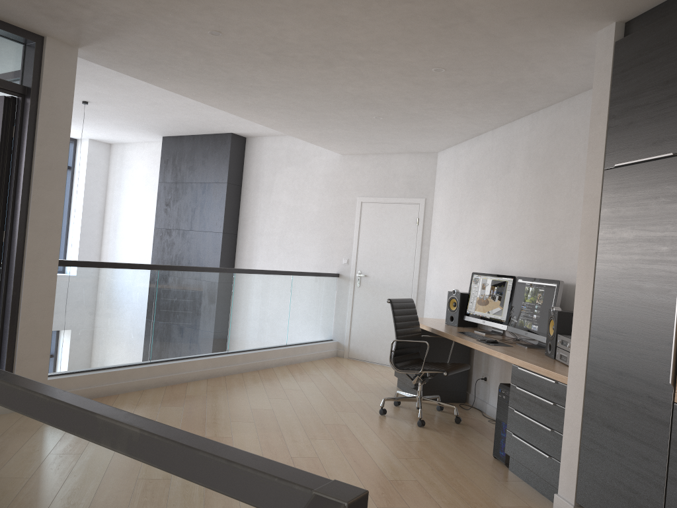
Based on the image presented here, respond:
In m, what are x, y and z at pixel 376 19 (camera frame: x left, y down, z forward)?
(-0.22, -1.36, 3.40)

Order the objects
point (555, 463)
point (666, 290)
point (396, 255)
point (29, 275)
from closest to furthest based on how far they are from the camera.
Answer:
1. point (666, 290)
2. point (555, 463)
3. point (29, 275)
4. point (396, 255)

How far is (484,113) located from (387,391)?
112 inches

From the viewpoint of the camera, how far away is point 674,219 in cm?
264

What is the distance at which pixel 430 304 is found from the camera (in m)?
6.99

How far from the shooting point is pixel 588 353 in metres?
3.14

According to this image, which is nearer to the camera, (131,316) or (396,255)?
(131,316)

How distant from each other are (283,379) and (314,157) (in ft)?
11.1

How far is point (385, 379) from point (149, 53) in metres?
4.12

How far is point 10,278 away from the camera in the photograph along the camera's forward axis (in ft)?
13.7

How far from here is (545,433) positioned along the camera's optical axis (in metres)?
3.46

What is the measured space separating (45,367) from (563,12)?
419 centimetres

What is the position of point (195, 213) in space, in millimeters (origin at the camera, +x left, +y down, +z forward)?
(2178, -609, 8921)

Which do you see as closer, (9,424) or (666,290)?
(9,424)

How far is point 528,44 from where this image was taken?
3.57m

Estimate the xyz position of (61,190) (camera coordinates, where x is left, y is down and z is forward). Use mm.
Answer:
(2071, -472, 4379)

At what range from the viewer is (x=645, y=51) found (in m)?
2.91

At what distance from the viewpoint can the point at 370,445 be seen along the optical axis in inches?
164

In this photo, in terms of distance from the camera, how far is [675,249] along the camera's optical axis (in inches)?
103

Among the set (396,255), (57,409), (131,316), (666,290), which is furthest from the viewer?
(396,255)

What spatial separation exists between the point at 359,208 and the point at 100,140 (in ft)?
17.6

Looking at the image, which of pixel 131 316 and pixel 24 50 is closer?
pixel 24 50

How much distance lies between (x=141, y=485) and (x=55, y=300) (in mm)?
4009
